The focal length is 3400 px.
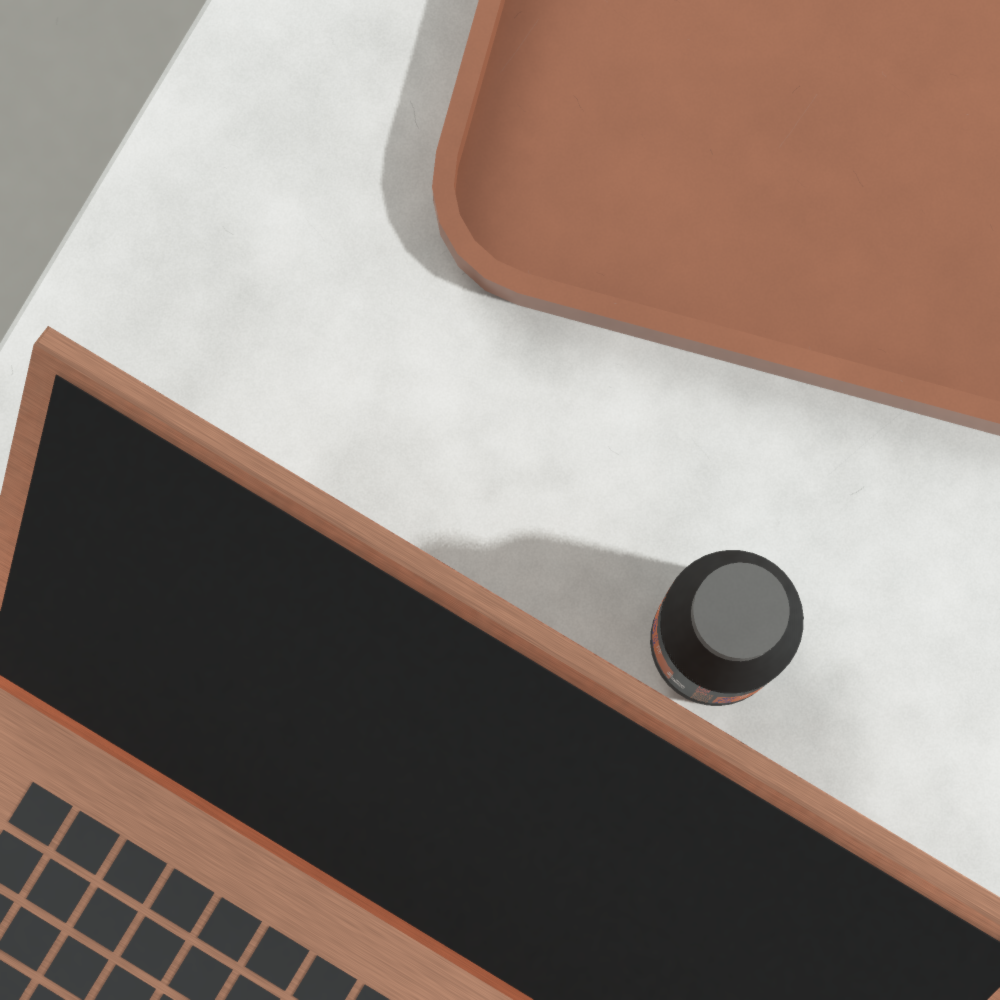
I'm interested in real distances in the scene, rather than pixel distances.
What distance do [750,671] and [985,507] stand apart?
148 mm

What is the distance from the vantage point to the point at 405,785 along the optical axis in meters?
1.079

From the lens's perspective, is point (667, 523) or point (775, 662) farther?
point (667, 523)

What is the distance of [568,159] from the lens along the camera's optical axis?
119.9 centimetres

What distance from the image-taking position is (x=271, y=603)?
103.5 centimetres

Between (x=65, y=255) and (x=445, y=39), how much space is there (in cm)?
15.5

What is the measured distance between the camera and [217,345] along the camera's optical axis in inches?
47.03

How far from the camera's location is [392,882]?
1134 mm

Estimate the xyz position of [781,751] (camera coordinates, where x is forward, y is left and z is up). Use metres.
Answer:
(1.178, -0.098, -0.087)

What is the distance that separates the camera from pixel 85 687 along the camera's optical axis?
3.727 feet

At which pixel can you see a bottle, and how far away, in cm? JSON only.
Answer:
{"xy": [726, 627], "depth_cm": 106.0}

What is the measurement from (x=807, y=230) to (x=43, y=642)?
11.97 inches

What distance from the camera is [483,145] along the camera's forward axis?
1200 mm

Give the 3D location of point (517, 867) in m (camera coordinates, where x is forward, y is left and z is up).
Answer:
(1.084, -0.006, -0.117)

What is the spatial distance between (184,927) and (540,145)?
30.0cm

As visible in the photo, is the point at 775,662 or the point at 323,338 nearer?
the point at 775,662

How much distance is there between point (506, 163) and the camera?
3.935 ft

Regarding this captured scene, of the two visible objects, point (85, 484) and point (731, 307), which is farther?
point (731, 307)
